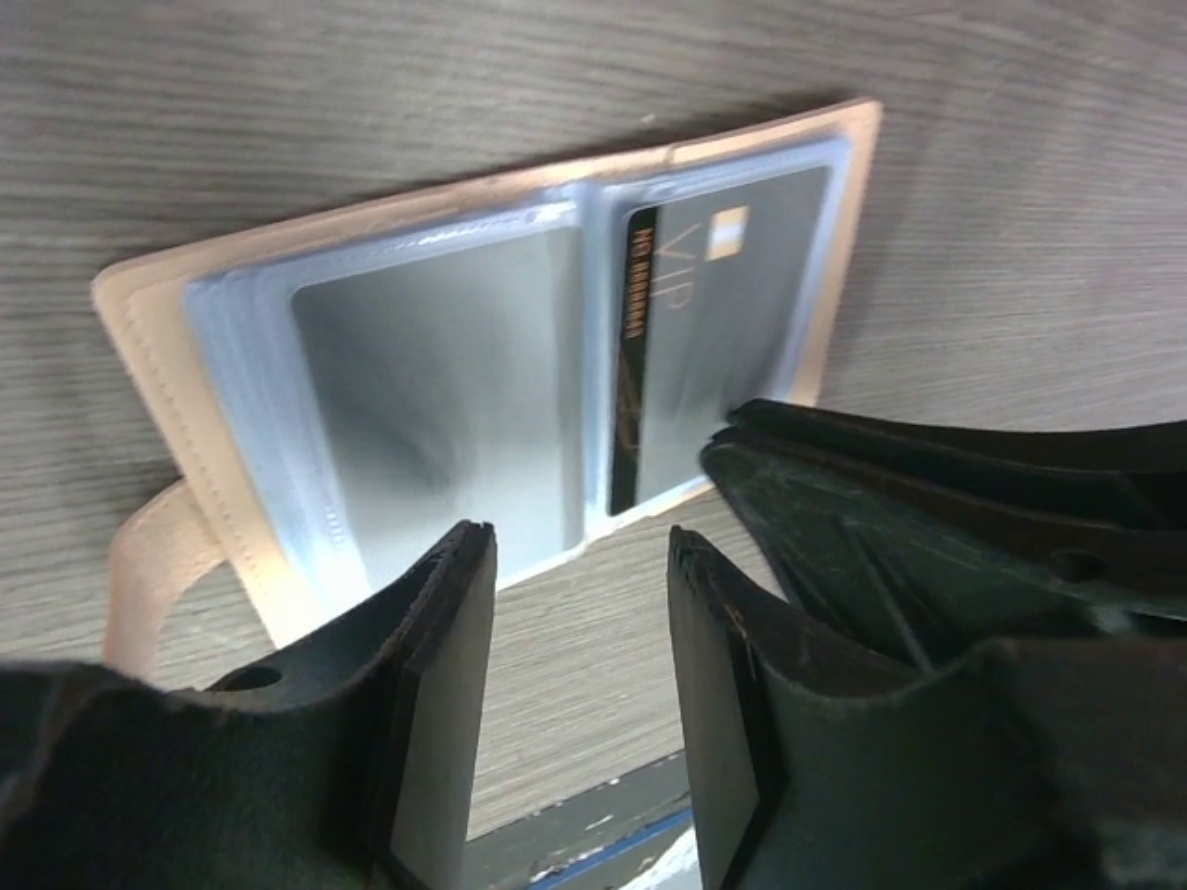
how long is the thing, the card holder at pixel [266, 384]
6.2 inches.

